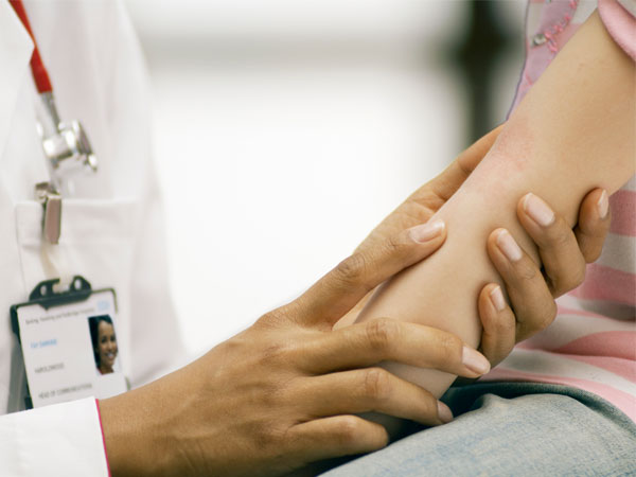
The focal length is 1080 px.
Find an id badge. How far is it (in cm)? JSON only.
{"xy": [69, 343], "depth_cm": 71.8}
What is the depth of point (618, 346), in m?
0.58
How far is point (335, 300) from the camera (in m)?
0.55
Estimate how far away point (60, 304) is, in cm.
71.6
